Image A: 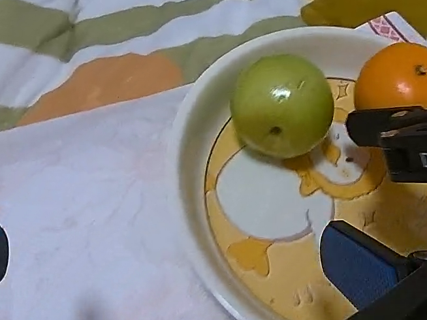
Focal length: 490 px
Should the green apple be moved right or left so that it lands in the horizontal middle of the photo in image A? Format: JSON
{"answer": "left"}
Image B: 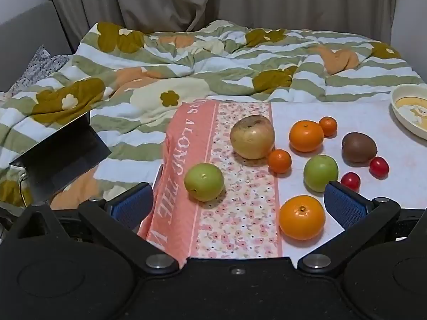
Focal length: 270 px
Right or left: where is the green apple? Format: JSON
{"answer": "right"}
